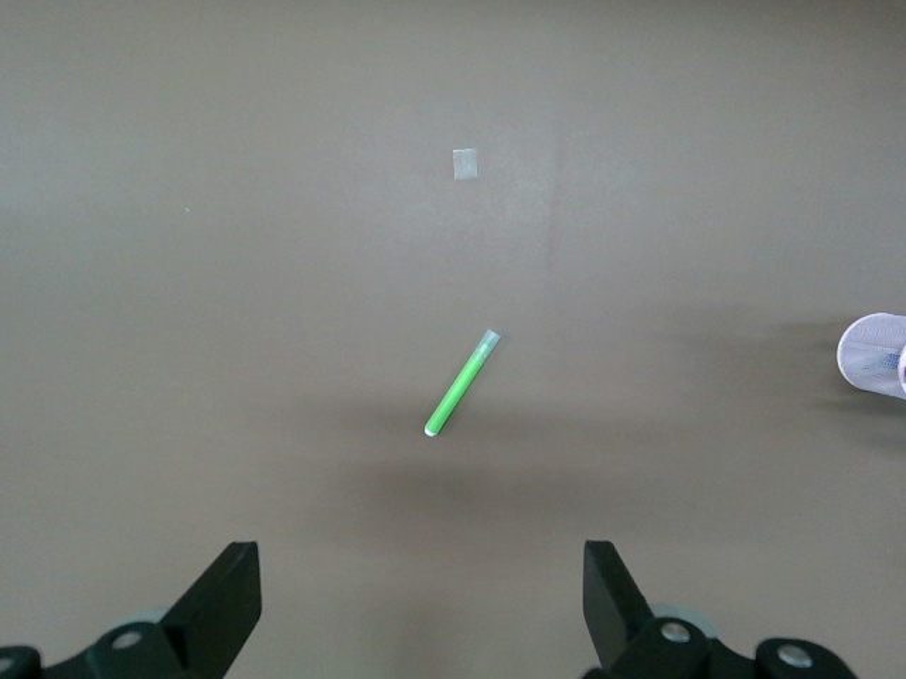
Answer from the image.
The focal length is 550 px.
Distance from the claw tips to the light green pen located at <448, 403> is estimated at 42.0 cm.
